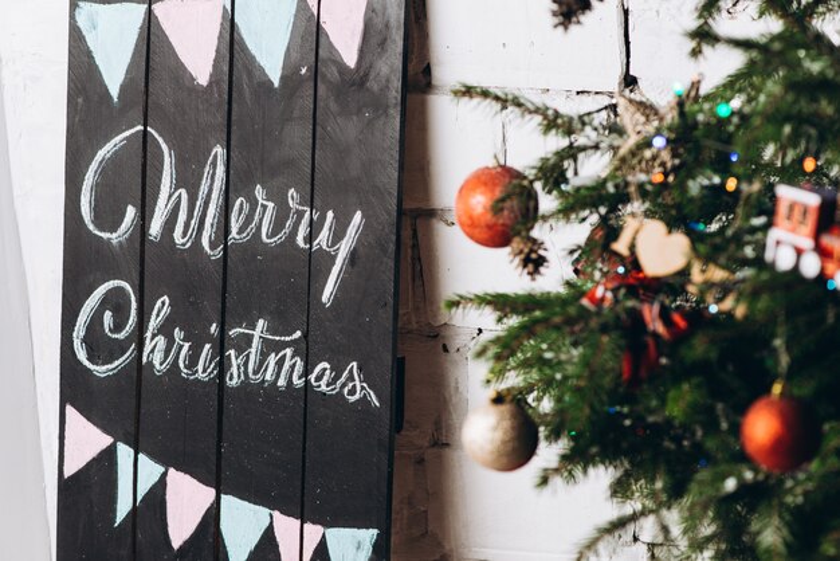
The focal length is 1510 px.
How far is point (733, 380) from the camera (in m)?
1.272
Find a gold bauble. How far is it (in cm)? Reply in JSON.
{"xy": [499, 435], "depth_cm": 129.2}
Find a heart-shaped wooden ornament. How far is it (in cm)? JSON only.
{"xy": [662, 250], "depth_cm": 125.7}
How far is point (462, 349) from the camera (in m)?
1.831
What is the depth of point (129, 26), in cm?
179.7
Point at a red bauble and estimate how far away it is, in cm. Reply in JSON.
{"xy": [482, 207], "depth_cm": 131.9}
